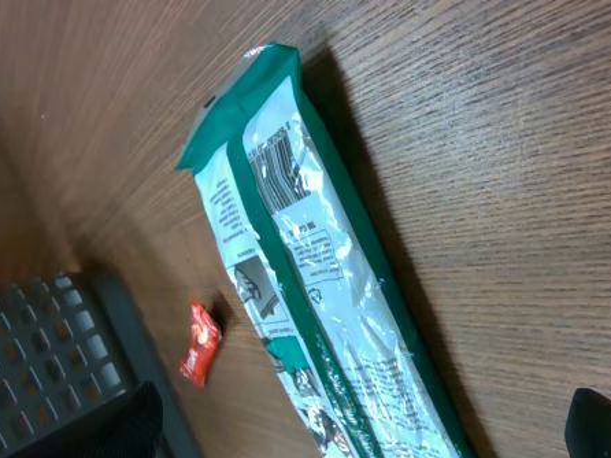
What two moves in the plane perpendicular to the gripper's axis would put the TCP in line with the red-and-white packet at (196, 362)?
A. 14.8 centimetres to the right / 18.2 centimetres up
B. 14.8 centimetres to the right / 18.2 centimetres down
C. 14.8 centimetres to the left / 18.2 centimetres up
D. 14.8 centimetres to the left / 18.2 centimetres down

D

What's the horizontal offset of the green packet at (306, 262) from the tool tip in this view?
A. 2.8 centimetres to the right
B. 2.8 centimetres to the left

B

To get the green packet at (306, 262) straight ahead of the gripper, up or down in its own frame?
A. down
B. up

A

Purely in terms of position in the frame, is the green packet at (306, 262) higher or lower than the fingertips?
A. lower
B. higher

B

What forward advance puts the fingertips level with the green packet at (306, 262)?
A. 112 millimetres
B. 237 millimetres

A

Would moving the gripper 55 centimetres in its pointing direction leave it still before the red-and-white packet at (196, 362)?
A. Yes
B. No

B

